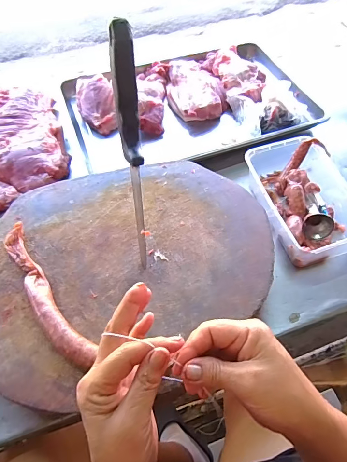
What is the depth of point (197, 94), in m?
0.84
